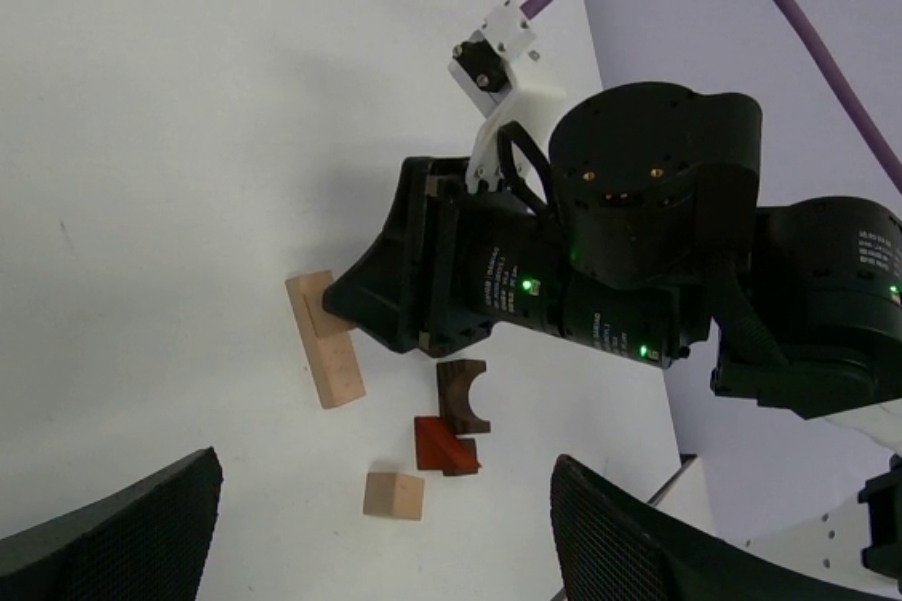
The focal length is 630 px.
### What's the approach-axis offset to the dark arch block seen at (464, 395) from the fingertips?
approx. 24.3 cm

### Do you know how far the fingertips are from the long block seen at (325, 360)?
approx. 26.9 cm

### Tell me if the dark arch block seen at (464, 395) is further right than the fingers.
yes

